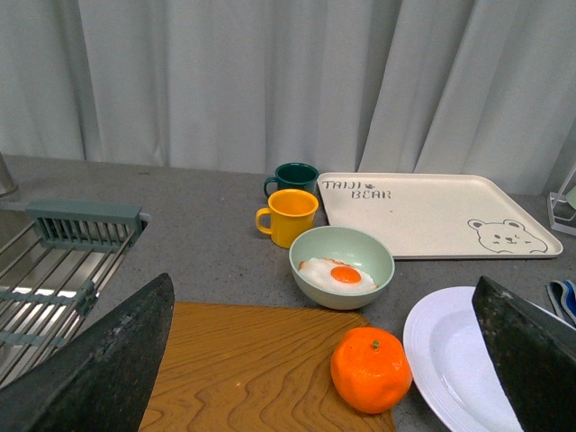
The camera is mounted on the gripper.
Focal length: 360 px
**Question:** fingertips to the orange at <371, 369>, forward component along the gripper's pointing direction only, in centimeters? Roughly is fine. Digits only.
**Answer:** 13

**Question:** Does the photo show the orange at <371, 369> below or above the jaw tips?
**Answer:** below

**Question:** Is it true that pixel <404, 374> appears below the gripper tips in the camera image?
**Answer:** yes

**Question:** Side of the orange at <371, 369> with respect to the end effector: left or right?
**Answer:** right

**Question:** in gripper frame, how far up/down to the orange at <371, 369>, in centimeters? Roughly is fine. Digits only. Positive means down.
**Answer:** 21

